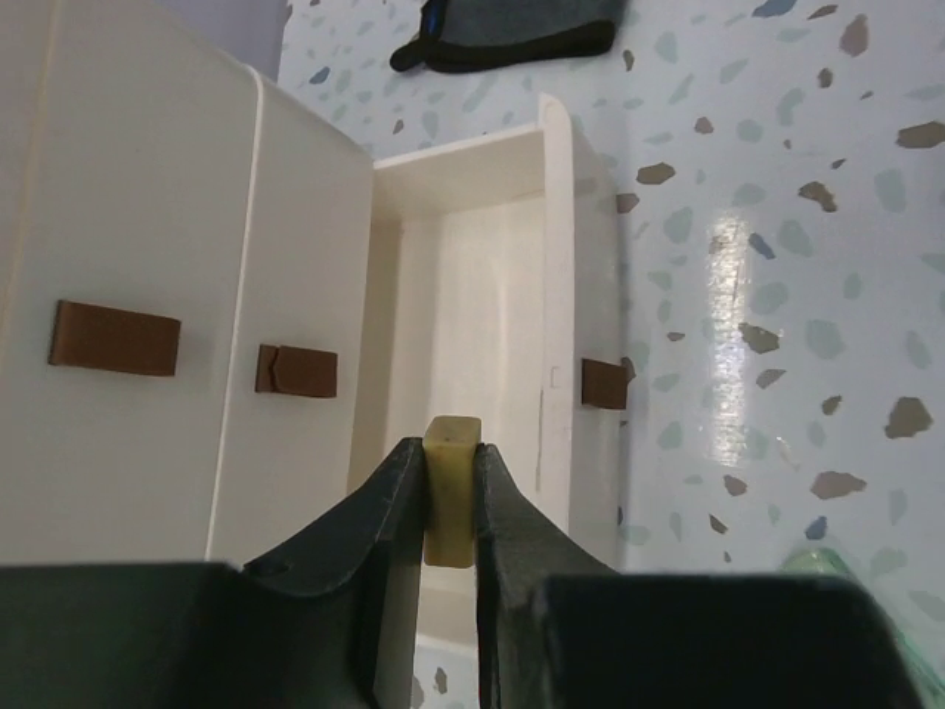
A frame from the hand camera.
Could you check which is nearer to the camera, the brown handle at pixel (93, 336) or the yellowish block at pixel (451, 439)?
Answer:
the yellowish block
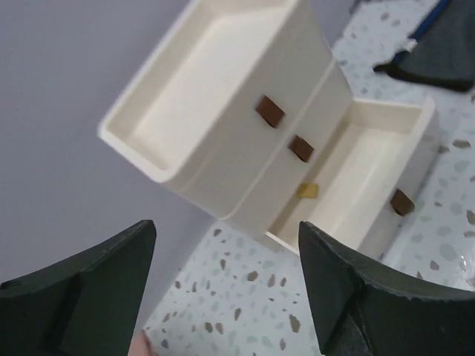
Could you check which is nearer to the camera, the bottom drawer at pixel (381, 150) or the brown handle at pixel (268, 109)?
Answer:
the brown handle
